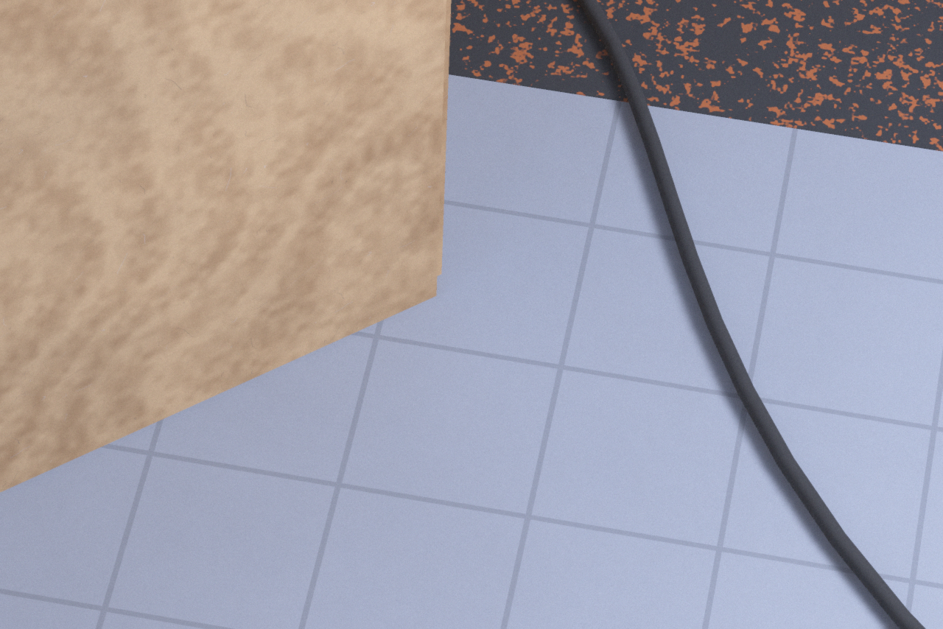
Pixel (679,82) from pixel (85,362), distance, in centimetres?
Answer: 14 cm
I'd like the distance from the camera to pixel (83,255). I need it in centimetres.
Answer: 67 cm
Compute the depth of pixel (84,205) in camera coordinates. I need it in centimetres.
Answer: 66 cm
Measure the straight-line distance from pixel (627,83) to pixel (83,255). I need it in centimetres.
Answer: 14 cm
